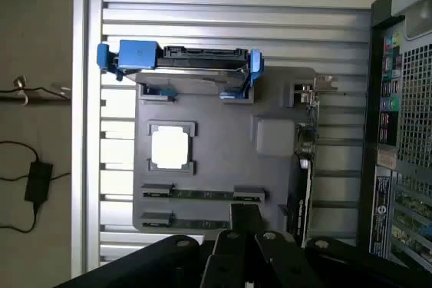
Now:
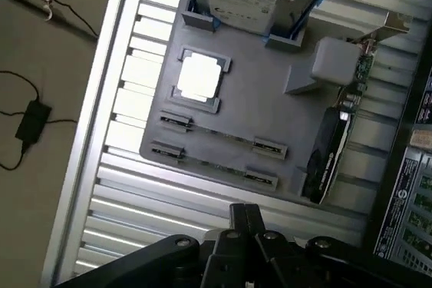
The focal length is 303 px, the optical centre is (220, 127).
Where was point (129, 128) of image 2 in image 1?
[118, 204]
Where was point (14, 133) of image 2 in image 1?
[22, 196]
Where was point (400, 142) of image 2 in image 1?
[369, 162]
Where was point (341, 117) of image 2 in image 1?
[302, 165]
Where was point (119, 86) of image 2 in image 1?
[100, 169]
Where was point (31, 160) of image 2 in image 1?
[45, 218]
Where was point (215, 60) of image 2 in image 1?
[180, 128]
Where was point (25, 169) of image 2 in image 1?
[41, 228]
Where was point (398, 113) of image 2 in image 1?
[362, 134]
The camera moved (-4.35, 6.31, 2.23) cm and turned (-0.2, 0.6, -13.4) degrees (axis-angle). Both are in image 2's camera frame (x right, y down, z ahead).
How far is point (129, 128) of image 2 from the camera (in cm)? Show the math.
Same point in image 1: (118, 204)
Lens distortion: small
With the camera's turn undone = (118, 204) rotated by (0.2, -0.6, 13.4) degrees = (100, 177)
Shift in y = 177 − 128 = 49 px
Pixels from centre = 177 − 127 = 50 px
Depth = (focal length × move down − pixels from centre × move ahead) ÷ shift = (303 × 6.31 − 50 × 2.23) ÷ 49 = (1911.93 − 111.5) ÷ 49 = 1800.43 ÷ 49 = 36.7 cm
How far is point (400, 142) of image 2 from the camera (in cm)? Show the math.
Same point in image 1: (369, 162)
Lens distortion: small
With the camera's turn undone = (369, 162) rotated by (0.2, -0.6, 13.4) degrees = (353, 194)
Shift in y = 194 − 142 = 52 px
Pixels from centre = 194 − 127 = 67 px
Depth = (focal length × move down − pixels from centre × move ahead) ÷ shift = (303 × 6.31 − 67 × 2.23) ÷ 52 = (1911.93 − 149.41) ÷ 52 = 1762.52 ÷ 52 = 33.9 cm
